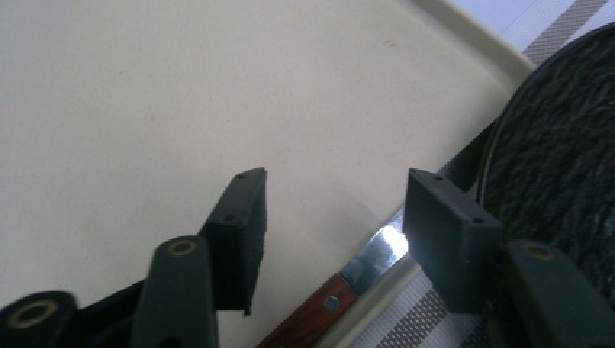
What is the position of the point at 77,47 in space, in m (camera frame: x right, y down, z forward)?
(-0.126, -0.070, 0.172)

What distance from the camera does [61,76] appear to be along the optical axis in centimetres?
16.8

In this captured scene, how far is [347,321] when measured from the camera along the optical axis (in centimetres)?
12.3

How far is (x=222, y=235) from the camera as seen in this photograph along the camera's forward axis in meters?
0.070

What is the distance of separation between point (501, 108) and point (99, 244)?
0.199 m

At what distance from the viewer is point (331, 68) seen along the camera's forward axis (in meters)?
0.159

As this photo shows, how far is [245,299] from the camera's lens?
2.86 inches

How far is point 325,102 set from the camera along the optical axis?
0.507ft

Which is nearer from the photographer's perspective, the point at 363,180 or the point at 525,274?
the point at 525,274

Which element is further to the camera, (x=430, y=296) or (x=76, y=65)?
(x=76, y=65)

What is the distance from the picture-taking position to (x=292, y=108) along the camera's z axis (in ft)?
0.508

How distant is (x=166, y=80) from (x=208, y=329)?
14.8 centimetres

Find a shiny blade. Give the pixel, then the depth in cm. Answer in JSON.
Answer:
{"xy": [380, 245], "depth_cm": 13.0}

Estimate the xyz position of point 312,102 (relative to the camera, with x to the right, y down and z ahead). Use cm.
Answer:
(0.3, -3.6, 15.5)

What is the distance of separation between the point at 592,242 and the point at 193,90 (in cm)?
18.5

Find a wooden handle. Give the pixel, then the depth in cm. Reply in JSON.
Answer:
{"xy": [312, 311], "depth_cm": 12.1}

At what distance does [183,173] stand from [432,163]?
0.117 meters

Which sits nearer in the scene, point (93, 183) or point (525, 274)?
point (525, 274)

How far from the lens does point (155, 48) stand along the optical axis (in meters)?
0.167
